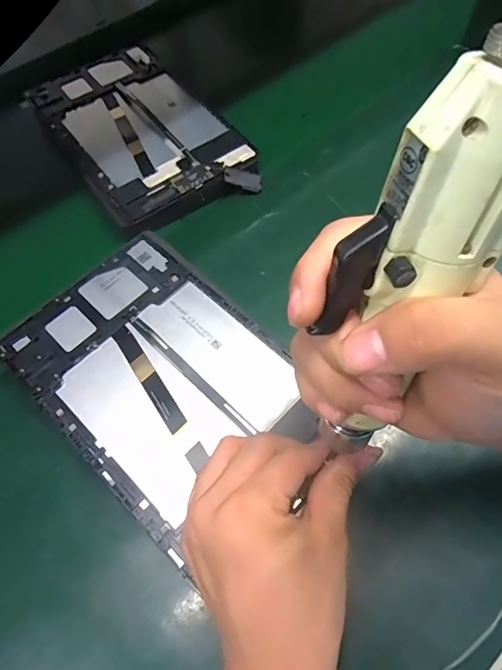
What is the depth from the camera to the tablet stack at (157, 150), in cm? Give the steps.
Opposite edges: (24, 96), (261, 188)
Actual span across the line of sight ≈ 26.5 cm
Span in the image = √((261 - 24)² + (188 - 96)²) = 254 px
Focal length ≈ 450 px
Distance from the camera = focal length × actual span / span in the image = 450 × 26.5 / 254 = 46.9 cm
